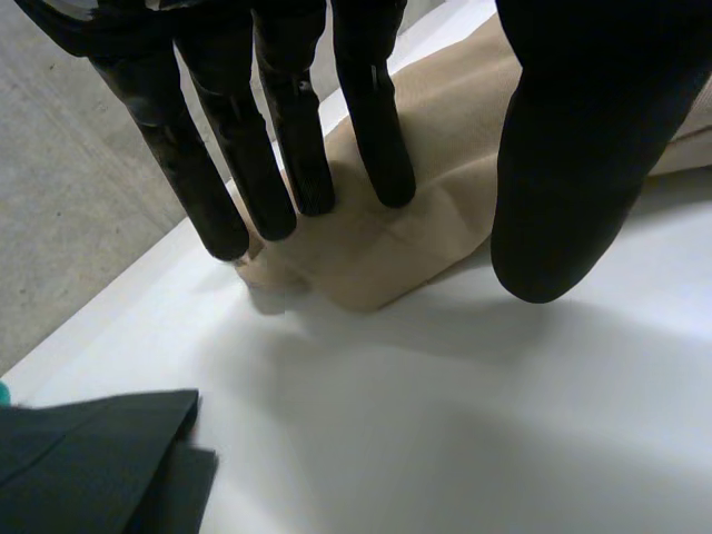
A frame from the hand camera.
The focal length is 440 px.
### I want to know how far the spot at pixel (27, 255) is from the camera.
around 44.4 cm

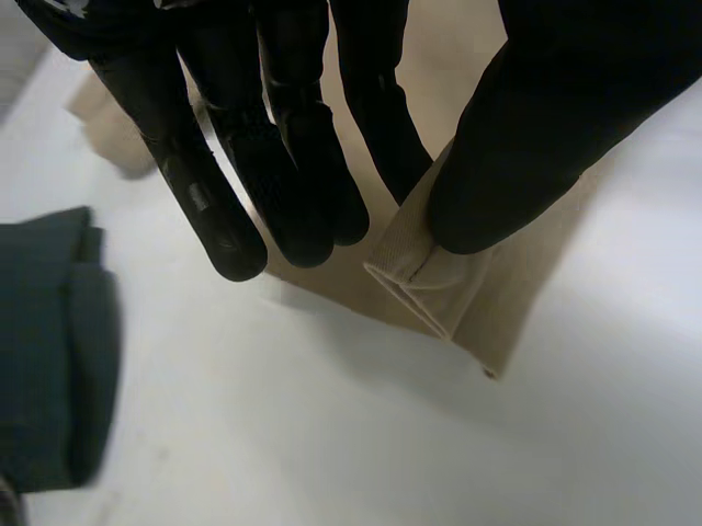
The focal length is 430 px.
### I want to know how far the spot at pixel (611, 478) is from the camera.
around 15.0 cm

